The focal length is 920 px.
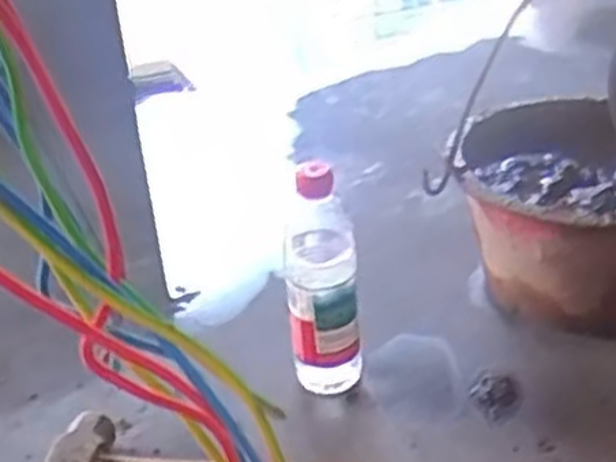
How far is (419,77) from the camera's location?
1475mm

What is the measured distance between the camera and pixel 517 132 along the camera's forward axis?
3.218 feet

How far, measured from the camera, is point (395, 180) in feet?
3.949

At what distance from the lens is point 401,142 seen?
1.304m

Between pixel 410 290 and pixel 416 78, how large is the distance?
55.9 centimetres

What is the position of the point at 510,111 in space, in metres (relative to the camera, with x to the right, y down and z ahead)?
(0.214, -0.126, 0.978)

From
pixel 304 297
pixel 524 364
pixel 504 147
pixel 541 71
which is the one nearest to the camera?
pixel 304 297

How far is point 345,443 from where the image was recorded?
2.608 ft

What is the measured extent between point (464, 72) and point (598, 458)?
2.661ft

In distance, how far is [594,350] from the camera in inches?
35.07

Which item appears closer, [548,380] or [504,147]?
[548,380]

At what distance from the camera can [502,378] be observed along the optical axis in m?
0.865

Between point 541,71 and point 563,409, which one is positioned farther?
point 541,71

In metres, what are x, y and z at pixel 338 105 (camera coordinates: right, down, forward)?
(0.047, -0.189, 1.405)

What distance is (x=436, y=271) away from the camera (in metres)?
1.033

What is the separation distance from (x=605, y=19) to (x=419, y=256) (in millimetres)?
805

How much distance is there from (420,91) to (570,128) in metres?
0.459

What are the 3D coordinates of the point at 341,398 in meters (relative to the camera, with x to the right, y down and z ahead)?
(0.031, 0.157, 0.852)

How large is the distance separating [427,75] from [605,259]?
0.680 m

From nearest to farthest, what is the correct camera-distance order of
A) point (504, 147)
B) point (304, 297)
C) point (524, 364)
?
1. point (304, 297)
2. point (524, 364)
3. point (504, 147)

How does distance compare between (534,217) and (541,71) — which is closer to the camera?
(534,217)

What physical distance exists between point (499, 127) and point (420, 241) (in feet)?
0.580

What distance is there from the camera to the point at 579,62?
1.472 metres
